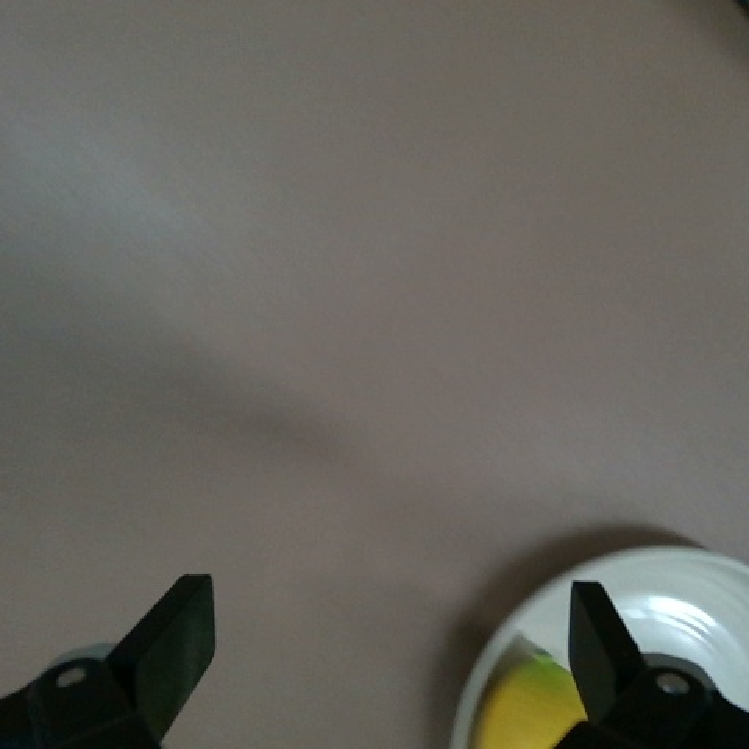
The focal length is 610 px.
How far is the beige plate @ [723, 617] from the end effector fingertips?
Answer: 185 millimetres
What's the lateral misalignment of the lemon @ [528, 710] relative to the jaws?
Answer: Right 50 millimetres
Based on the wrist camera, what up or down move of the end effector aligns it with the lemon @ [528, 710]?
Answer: Down 80 millimetres
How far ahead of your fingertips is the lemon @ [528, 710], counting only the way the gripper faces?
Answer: 76 millimetres
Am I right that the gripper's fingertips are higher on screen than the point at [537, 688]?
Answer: Yes
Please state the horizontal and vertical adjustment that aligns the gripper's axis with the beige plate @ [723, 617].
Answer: Right 143 millimetres, down 54 millimetres
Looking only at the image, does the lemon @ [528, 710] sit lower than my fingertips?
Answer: Yes
